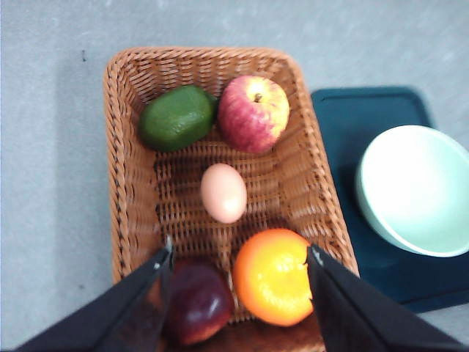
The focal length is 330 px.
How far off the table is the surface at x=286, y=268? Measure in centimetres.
It's 7.2 cm up.
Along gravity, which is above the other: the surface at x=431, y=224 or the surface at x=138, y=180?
The surface at x=138, y=180 is higher.
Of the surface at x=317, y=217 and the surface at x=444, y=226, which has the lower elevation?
The surface at x=444, y=226 is lower.
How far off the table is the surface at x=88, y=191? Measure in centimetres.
Its height is 0.0 cm.
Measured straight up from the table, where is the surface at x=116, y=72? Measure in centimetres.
Its height is 6.6 cm.
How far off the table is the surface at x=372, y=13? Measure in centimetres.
It's 0.0 cm up.
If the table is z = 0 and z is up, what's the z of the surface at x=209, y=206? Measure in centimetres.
It's 3.7 cm up.
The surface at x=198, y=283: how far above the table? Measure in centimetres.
It's 7.0 cm up.
